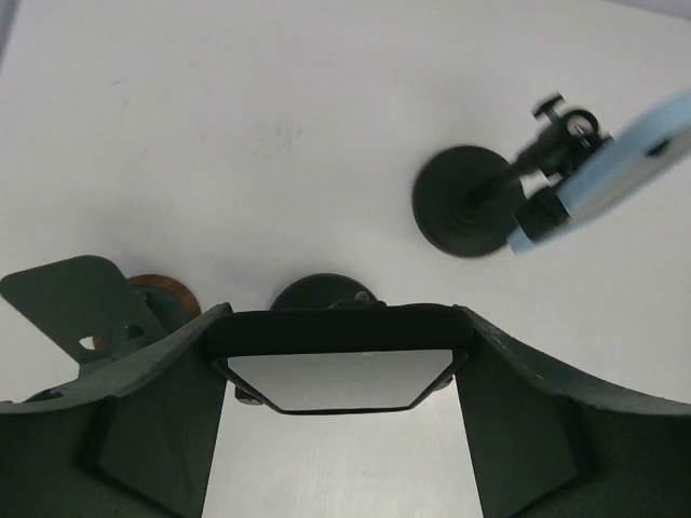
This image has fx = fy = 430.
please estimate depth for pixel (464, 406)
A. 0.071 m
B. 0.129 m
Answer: B.
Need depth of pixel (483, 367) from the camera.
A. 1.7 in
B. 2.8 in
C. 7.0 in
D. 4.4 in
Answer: D.
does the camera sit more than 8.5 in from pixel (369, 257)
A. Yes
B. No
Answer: A.
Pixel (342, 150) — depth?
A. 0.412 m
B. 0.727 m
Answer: A.
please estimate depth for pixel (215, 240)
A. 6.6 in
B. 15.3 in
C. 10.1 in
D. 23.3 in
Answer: B.
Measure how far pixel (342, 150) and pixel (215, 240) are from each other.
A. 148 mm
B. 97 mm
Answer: A.
